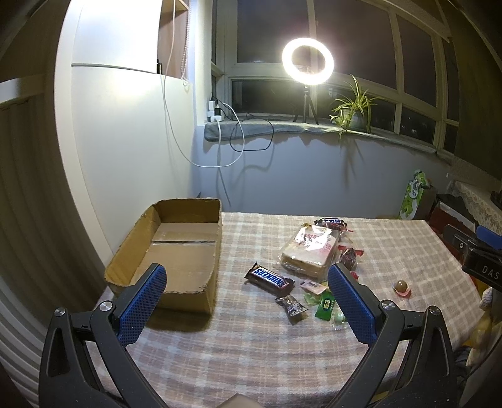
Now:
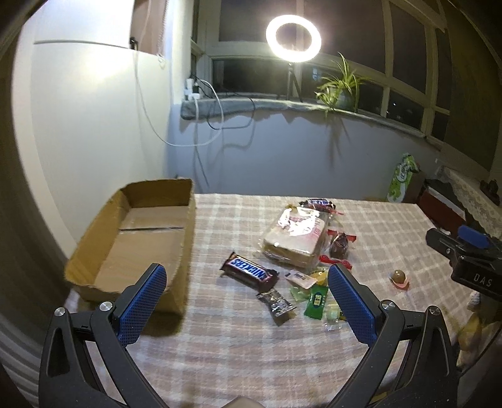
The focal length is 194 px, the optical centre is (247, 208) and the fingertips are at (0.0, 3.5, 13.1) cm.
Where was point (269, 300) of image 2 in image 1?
[286, 303]
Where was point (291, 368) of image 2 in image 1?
[302, 361]
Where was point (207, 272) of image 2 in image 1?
[233, 280]
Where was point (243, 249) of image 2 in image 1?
[264, 261]
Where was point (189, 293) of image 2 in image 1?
[217, 296]
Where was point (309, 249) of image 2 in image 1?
[321, 261]
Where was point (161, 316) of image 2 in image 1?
[193, 315]
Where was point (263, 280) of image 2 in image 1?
[281, 287]
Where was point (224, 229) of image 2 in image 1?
[247, 244]
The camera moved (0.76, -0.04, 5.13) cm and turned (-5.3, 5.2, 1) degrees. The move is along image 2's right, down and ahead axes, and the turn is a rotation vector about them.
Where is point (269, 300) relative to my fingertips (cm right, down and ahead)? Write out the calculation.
Match in image 1: (286, 303)
Lens distortion: too large to triangulate
Depth by eye ~ 22.4 cm
Right of the camera ~ 2.8 cm
Down from the camera ~ 11.6 cm
From the fingertips = (right, down, depth) - fingertips = (2.8, 11.6, 22.4) - (0.0, 3.5, 13.1) = (2.8, 8.1, 9.3) cm
Between the fingers? no
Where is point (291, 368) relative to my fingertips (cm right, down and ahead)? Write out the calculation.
Match in image 1: (302, 361)
Lens distortion: too large to triangulate
Depth by eye ~ 15.4 cm
Right of the camera ~ 4.9 cm
Down from the camera ~ 17.5 cm
From the fingertips = (right, down, depth) - fingertips = (4.9, 17.5, 15.4) - (0.0, 3.5, 13.1) = (4.9, 14.0, 2.3) cm
Between the fingers? no
